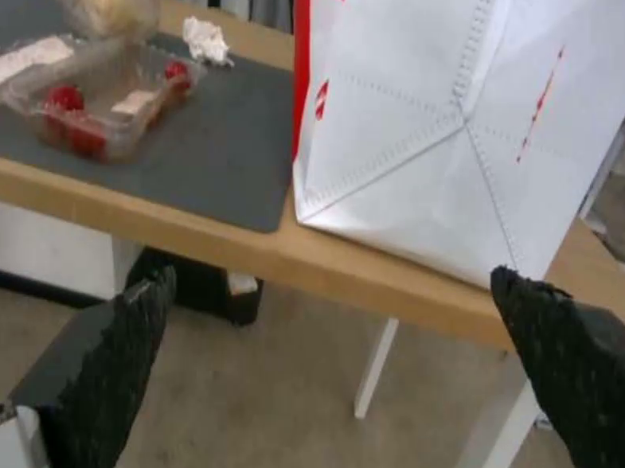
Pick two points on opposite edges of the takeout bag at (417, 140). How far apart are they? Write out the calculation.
Real size ≈ 21.9 cm
Edge pixels: (299, 140), (612, 140)
Size in pixels = 612 - 299 = 313 px
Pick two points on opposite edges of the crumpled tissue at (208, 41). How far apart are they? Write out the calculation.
Real size ≈ 5.2 cm
Edge pixels: (189, 50), (223, 36)
Size in pixels = √((223 - 189)² + (50 - 36)²) = 37 px
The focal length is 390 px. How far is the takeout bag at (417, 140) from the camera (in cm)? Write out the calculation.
Distance from the camera = focal length · real size / size in pixels = 390 · 21.9 / 313 = 27.3 cm
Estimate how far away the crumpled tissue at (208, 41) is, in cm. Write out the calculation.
Distance from the camera = focal length · real size / size in pixels = 390 · 5.2 / 37 = 54.8 cm
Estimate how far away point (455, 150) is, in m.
0.271
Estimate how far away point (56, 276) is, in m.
1.260
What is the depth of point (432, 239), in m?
0.297
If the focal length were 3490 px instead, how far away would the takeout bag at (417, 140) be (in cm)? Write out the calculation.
Distance from the camera = focal length · real size / size in pixels = 3490 · 21.9 / 313 = 244.2 cm
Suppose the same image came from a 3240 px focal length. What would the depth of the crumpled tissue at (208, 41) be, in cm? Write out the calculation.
Distance from the camera = focal length · real size / size in pixels = 3240 · 5.2 / 37 = 455.4 cm
